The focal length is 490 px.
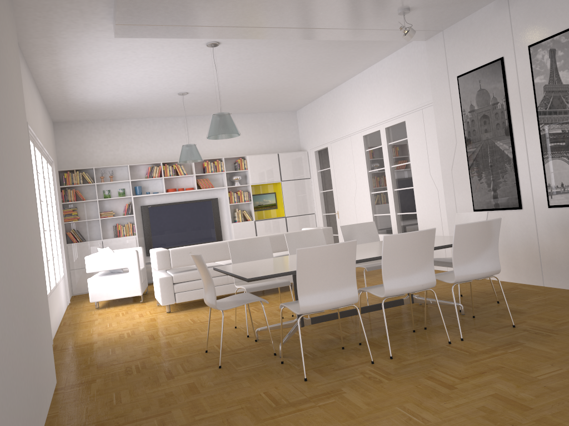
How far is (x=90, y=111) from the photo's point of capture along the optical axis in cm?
948

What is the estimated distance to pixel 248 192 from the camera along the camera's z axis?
11171 millimetres

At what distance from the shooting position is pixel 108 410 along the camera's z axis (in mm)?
3321

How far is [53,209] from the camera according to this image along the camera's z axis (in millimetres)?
8354

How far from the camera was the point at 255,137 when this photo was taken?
11498 millimetres

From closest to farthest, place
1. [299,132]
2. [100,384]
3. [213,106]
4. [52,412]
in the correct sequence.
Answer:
[52,412], [100,384], [213,106], [299,132]

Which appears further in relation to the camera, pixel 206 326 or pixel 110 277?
pixel 110 277

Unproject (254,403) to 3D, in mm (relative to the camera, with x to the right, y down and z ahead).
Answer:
(-193, 1284, 3144)

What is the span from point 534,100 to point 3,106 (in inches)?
199

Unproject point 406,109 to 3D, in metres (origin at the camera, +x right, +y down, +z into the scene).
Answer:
(1.93, -1.48, 7.80)

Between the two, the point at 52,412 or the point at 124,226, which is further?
the point at 124,226

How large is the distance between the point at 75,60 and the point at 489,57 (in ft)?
17.3

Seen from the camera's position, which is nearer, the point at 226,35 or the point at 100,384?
the point at 100,384

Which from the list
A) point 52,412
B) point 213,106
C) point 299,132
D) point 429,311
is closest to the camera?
point 52,412

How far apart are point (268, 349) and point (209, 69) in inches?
191

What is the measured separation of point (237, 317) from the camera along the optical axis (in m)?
5.83

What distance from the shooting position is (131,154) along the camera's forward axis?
10.5 metres

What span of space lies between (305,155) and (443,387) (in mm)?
8765

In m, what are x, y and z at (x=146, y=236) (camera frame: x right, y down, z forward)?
(-2.89, 0.71, 10.36)

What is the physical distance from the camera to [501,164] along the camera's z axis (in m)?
5.87

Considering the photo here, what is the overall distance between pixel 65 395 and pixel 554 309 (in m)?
4.23

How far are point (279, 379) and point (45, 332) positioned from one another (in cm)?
184

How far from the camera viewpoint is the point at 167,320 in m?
6.10
